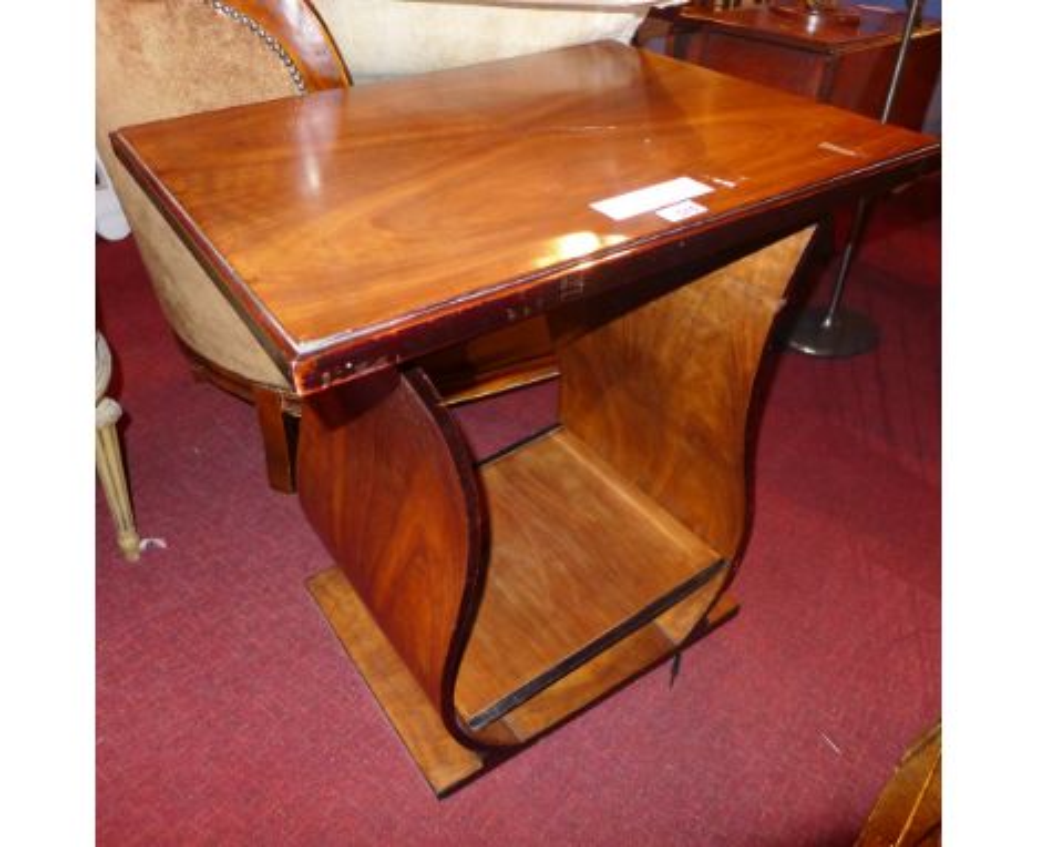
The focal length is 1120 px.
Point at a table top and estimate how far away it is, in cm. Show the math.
Location: (486, 196)
Edge pixels: (180, 229), (925, 136)
Apparent size = √((925 − 180)² + (229 − 136)²) = 751 px
True size ≈ 62.5 cm
Depth = focal length × true size ÷ apparent size = 1120 × 62.5 ÷ 751 = 93.2 cm
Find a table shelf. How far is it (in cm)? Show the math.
Location: (568, 573)
Edge pixels: (468, 723), (628, 482)
Apparent size = √((628 − 468)² + (723 − 482)²) = 289 px
True size ≈ 33.2 cm
Depth = focal length × true size ÷ apparent size = 1120 × 33.2 ÷ 289 = 128.7 cm
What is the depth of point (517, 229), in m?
0.87
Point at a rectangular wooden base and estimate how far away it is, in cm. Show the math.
Location: (404, 684)
Edge pixels: (346, 652), (732, 617)
Apparent size = √((732 − 346)² + (652 − 617)²) = 388 px
True size ≈ 43.5 cm
Depth = focal length × true size ÷ apparent size = 1120 × 43.5 ÷ 388 = 125.6 cm
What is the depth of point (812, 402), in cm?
176.1
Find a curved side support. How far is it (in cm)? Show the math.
Location: (397, 519)
Edge pixels: (362, 382), (468, 746)
Apparent size = √((468 − 362)² + (746 − 382)²) = 379 px
True size ≈ 35.0 cm
Depth = focal length × true size ÷ apparent size = 1120 × 35.0 ÷ 379 = 103.4 cm
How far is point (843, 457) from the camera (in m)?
1.64
